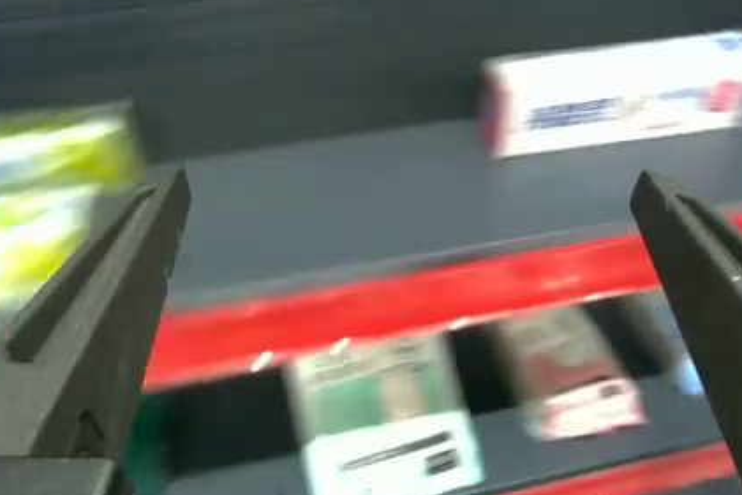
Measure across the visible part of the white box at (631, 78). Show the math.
Real span ≈ 6.8 cm
Opposite edges: (627, 43), (638, 140)
Apparent span = √((638 - 627)² + (140 - 43)²) = 98 px
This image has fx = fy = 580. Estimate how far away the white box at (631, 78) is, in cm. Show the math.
Depth = focal length · real span / apparent span = 580 · 6.8 / 98 = 40.2 cm
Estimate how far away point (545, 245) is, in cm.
35.2
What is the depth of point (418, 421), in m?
0.632
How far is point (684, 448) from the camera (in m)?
0.676
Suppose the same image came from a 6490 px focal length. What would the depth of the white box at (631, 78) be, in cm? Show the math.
Depth = focal length · real span / apparent span = 6490 · 6.8 / 98 = 450.3 cm
